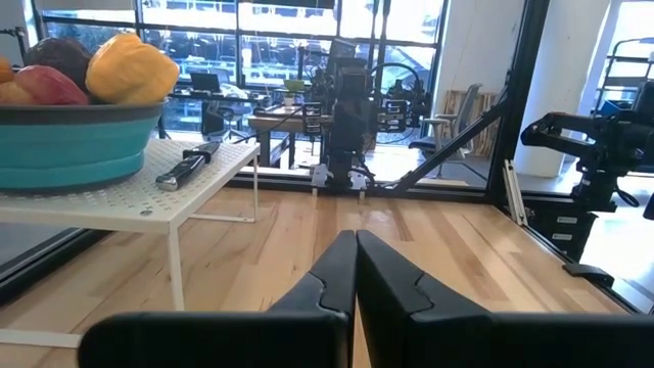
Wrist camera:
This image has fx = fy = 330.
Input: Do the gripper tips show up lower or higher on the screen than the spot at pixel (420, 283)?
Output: higher
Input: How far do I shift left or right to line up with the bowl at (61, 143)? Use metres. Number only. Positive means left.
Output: +0.223
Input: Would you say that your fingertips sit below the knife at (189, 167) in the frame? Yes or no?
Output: yes
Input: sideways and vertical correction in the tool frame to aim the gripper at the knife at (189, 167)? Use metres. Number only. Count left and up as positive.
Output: +0.165, -0.048
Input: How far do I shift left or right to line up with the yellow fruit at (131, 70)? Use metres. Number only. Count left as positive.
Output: +0.199
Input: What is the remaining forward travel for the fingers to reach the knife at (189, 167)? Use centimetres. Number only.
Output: 25.4
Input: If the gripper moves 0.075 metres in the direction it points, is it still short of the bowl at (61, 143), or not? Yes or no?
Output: yes
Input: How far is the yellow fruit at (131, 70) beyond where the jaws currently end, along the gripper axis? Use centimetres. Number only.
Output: 23.3
